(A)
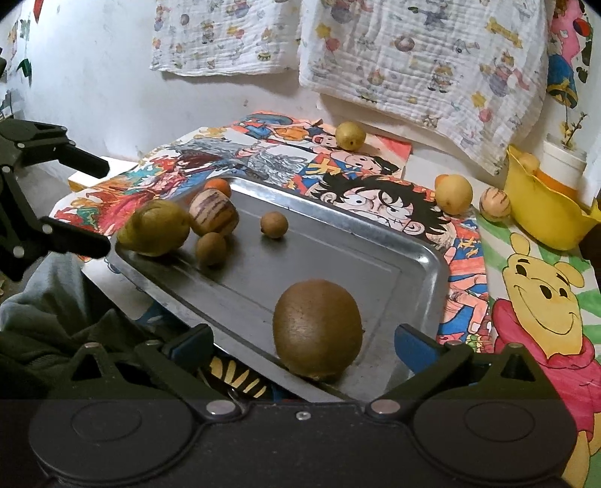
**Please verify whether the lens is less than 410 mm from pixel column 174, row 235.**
Yes.

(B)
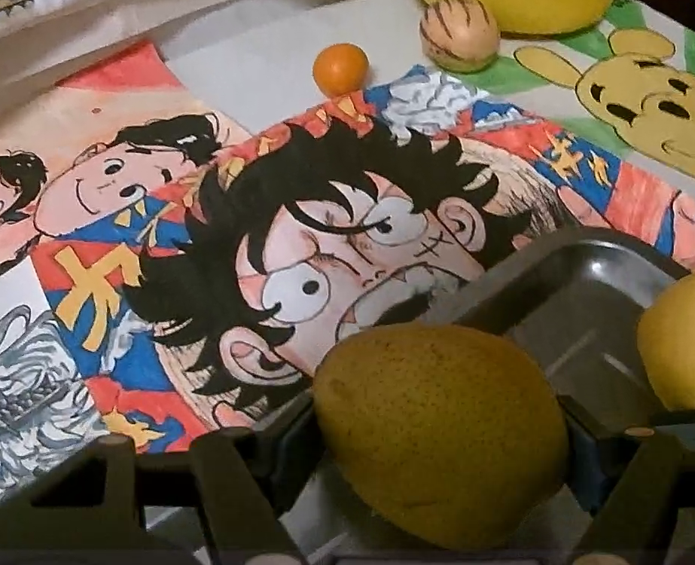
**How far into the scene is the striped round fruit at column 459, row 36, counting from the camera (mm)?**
Approximately 324 mm.

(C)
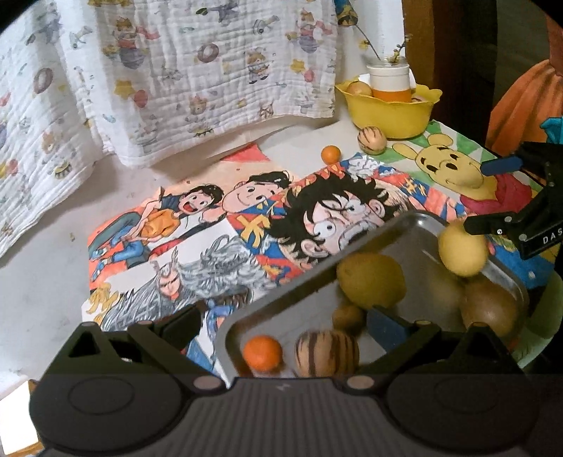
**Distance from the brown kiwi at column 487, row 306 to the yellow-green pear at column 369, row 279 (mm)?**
Approximately 116 mm.

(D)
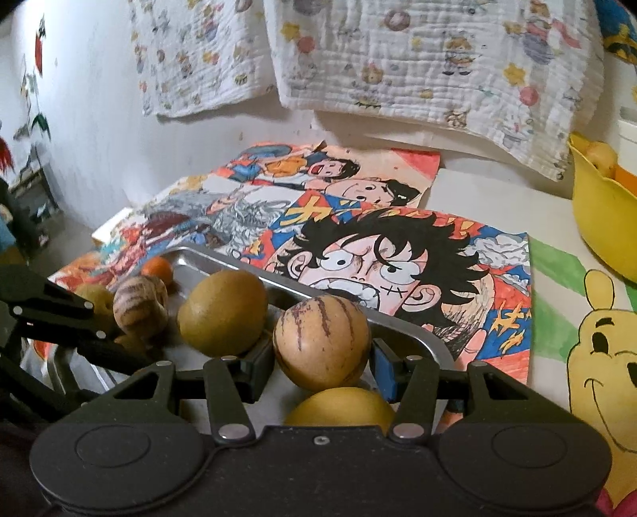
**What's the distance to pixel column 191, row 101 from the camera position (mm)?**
Approximately 555 mm.

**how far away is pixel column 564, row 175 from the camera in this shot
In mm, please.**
Approximately 289 mm.

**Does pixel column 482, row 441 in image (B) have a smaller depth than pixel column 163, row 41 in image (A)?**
Yes.

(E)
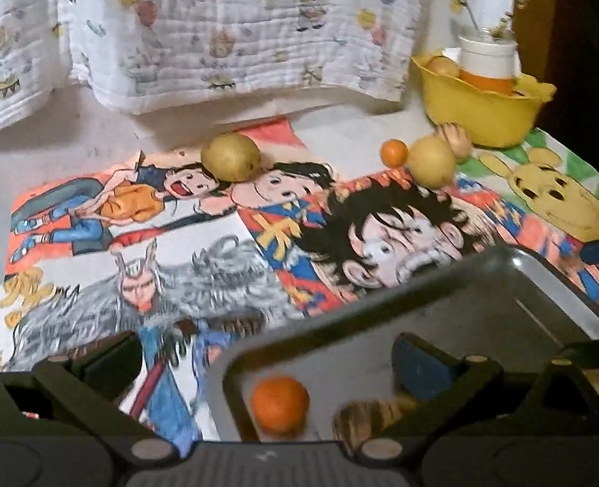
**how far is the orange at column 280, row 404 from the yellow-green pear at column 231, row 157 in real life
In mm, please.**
Approximately 273 mm.

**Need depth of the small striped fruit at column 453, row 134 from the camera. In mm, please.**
Approximately 450 mm.

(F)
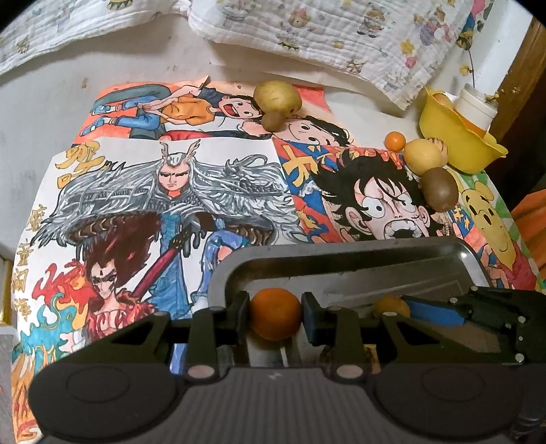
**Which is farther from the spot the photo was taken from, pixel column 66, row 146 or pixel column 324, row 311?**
Pixel column 66, row 146.

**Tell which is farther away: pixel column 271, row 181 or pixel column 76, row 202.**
Pixel column 271, row 181.

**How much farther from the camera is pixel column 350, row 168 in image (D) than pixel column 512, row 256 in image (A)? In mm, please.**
126 mm.

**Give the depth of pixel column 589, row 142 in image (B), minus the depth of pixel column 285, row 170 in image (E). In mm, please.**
-189 mm.

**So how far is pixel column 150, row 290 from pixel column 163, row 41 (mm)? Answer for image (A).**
Approximately 794 mm.

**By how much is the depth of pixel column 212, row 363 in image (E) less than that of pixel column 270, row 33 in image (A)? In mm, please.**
197 mm.

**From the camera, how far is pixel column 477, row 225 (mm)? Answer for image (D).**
Approximately 276 mm.

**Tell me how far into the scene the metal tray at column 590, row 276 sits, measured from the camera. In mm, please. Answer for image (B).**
Approximately 222 mm.

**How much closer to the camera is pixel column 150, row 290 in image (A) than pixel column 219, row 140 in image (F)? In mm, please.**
63 mm.

